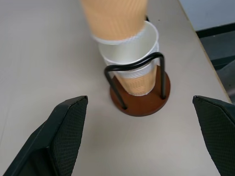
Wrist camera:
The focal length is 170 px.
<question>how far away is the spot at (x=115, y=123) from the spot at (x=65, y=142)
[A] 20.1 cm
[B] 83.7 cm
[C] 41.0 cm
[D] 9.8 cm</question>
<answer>[A] 20.1 cm</answer>
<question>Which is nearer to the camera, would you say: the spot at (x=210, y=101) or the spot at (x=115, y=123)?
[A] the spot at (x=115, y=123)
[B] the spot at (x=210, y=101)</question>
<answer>[B] the spot at (x=210, y=101)</answer>
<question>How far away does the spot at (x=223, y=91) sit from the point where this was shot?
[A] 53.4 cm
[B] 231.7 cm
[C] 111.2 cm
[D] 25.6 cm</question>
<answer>[D] 25.6 cm</answer>
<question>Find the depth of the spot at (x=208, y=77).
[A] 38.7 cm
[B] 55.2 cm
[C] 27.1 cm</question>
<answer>[C] 27.1 cm</answer>
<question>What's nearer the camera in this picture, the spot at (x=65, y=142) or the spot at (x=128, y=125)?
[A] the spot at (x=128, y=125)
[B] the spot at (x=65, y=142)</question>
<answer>[B] the spot at (x=65, y=142)</answer>
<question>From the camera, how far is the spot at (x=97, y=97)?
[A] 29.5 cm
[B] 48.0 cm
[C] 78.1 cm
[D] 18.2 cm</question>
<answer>[A] 29.5 cm</answer>
